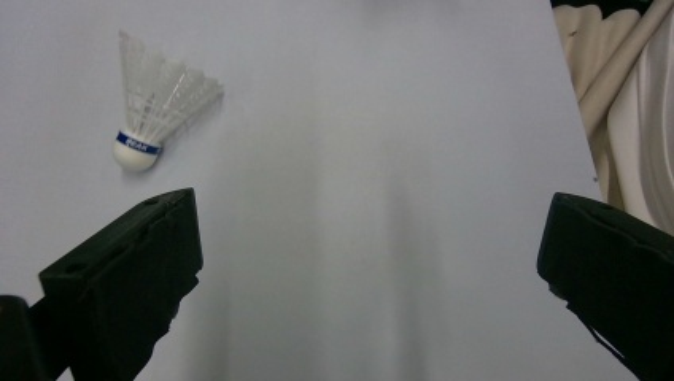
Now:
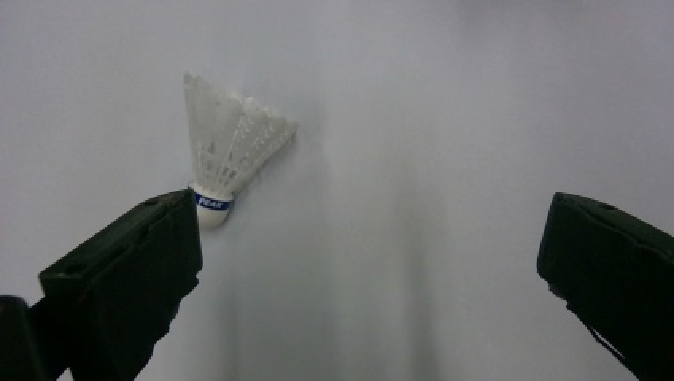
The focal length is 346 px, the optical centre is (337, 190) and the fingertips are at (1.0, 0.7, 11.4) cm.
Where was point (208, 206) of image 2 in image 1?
[135, 148]
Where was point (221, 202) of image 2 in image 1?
[147, 146]
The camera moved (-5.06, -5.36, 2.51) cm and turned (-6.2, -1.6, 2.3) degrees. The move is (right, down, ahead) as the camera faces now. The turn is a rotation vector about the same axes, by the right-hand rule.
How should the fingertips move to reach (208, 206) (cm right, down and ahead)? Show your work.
Same point in image 1: (135, 148)
Lens distortion: small
Corrected for the turn = (135, 148) rotated by (6.2, 1.6, -2.3) degrees = (142, 118)
Shift in y = 118 − 206 = -88 px
Pixels from centre = 118 − 190 = -72 px
Depth = (focal length × move down − pixels from centre × move ahead) ÷ shift = (346 × (-5.36) − (-72) × 2.51) ÷ (-88) = (-1854.56 − (-180.72)) ÷ (-88) = -1673.84 ÷ (-88) = 19.0 cm
Right of the camera = (x − centre x) × depth ÷ focal length = (208 − 337) × 19.0 ÷ 346 = -7.1 cm
Down from the camera = (y − centre y) × depth ÷ focal length = (206 − 190) × 19.0 ÷ 346 = 0.9 cm
From the fingertips = (right, down, depth) − fingertips = (-7.1, 0.9, 19.0) − (1.0, 0.7, 11.4) = (-8.1, 0.2, 7.6) cm
Between the fingers? no
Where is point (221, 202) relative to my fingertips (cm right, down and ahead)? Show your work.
Same point in image 1: (147, 146)
Lens distortion: small
Corrected for the turn = (147, 146) rotated by (6.2, 1.6, -2.3) degrees = (154, 116)
Shift in y = 116 − 202 = -86 px
Pixels from centre = 116 − 190 = -74 px
Depth = (focal length × move down − pixels from centre × move ahead) ÷ shift = (346 × (-5.36) − (-74) × 2.51) ÷ (-86) = (-1854.56 − (-185.74)) ÷ (-86) = -1668.82 ÷ (-86) = 19.4 cm
Right of the camera = (x − centre x) × depth ÷ focal length = (221 − 337) × 19.4 ÷ 346 = -6.5 cm
Down from the camera = (y − centre y) × depth ÷ focal length = (202 − 190) × 19.4 ÷ 346 = 0.7 cm
From the fingertips = (right, down, depth) − fingertips = (-6.5, 0.7, 19.4) − (1.0, 0.7, 11.4) = (-7.5, 0.0, 8.0) cm
Between the fingers? no
